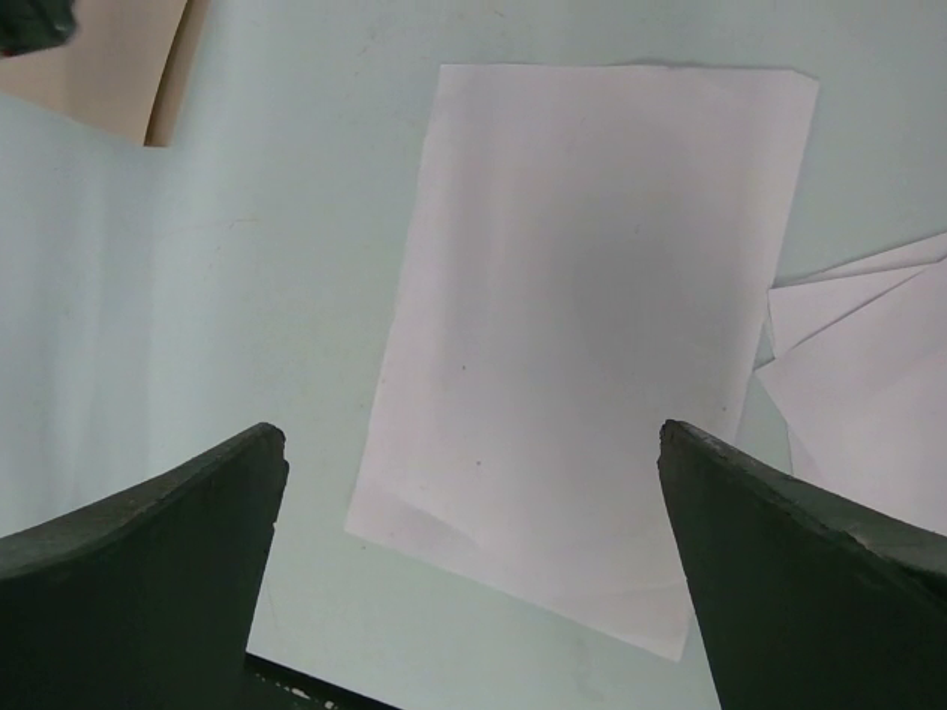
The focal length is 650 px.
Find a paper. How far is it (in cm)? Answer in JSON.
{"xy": [610, 173], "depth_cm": 34.1}
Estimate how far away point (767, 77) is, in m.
0.306
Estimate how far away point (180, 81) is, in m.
0.490
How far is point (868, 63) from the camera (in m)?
0.287
